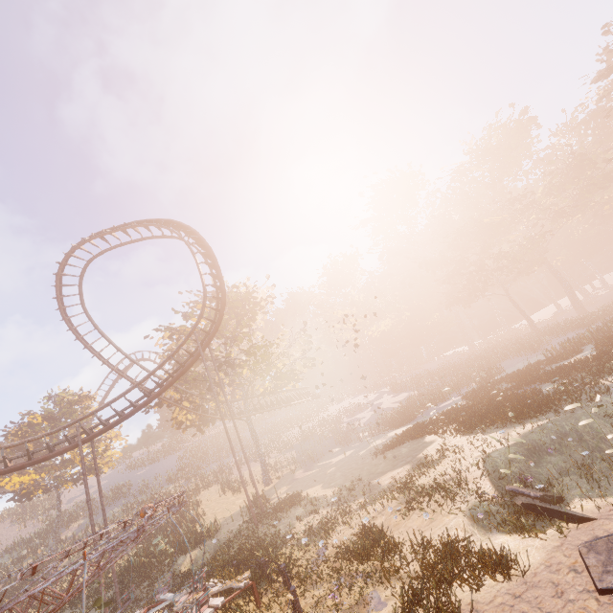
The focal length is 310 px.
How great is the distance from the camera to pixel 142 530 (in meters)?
7.03

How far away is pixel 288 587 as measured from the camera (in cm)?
977

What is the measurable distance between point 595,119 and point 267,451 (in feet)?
240

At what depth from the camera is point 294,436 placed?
40.1 m

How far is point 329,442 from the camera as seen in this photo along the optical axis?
33812 mm

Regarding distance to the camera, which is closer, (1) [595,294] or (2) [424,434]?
(2) [424,434]

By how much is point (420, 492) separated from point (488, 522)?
9.49 feet

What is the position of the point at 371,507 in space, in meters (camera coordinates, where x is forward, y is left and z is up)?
(12.88, -2.72, -8.43)

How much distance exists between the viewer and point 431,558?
780 centimetres

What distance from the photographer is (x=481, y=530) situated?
27.8 feet

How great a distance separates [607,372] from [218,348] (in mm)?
28615

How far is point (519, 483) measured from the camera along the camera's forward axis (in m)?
9.88

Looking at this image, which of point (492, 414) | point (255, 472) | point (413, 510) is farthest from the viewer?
point (255, 472)

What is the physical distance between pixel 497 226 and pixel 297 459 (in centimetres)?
4542

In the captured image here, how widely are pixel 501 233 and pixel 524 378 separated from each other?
39.5 m

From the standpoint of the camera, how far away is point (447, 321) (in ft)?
206

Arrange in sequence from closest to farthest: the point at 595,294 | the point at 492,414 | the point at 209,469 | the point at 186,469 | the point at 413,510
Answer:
the point at 413,510
the point at 492,414
the point at 209,469
the point at 186,469
the point at 595,294

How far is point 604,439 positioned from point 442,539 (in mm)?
6158

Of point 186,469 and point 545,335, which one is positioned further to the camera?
point 186,469

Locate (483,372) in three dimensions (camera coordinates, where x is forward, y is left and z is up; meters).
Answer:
(32.03, -18.47, -6.86)

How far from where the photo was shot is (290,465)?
2931 cm

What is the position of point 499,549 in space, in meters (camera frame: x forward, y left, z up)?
(7.59, -4.78, -6.02)

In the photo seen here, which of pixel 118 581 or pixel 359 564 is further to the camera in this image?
pixel 118 581
